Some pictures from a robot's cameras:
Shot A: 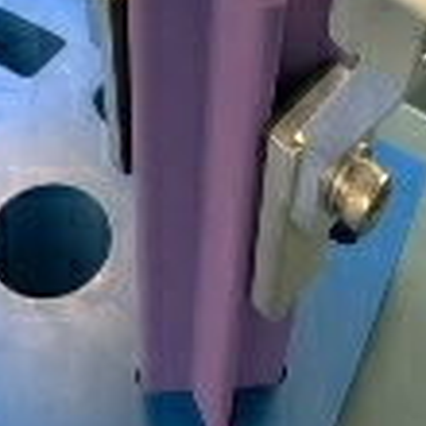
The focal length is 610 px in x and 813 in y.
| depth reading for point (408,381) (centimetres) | 25.1 |
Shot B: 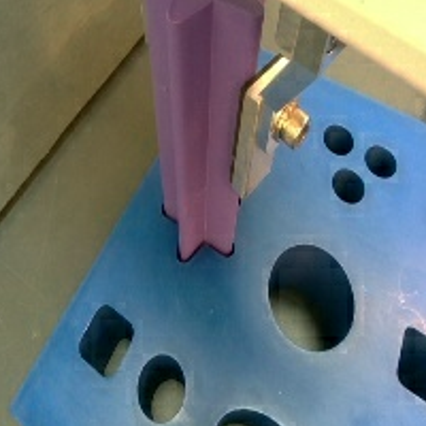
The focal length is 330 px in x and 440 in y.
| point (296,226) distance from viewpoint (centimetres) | 19.1 |
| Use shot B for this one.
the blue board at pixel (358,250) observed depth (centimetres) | 18.7 |
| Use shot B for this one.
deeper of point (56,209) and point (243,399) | point (56,209) |
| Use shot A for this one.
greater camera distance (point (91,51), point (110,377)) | point (91,51) |
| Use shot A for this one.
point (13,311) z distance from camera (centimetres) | 18.8 |
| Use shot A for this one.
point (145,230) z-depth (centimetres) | 14.3 |
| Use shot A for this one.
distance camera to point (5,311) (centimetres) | 18.8 |
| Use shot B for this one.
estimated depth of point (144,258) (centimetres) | 18.1 |
